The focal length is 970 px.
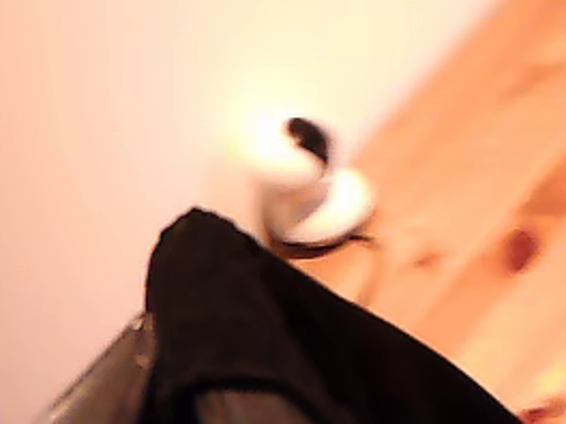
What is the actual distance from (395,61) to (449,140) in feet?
0.34

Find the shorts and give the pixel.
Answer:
(337,420)

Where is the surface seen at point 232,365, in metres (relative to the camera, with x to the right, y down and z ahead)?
(-0.006, 0.017, 0.112)

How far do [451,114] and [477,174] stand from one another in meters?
0.10

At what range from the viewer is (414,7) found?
95.9 cm

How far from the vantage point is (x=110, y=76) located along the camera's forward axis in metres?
0.78

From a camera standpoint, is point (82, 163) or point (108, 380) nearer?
point (108, 380)

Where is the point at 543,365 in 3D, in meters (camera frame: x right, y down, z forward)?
(0.172, 0.101, 0.694)

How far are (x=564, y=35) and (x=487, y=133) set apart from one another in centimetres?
13.1

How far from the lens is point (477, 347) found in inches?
28.85

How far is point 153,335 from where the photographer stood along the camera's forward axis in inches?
4.82

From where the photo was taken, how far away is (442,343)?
2.471ft

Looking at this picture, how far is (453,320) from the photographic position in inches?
30.01

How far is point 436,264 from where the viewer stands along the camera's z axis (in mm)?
813

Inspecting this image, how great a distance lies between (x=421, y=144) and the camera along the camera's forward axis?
934 millimetres

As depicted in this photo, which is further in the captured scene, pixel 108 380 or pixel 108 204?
pixel 108 204

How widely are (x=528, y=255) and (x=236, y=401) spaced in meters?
0.69
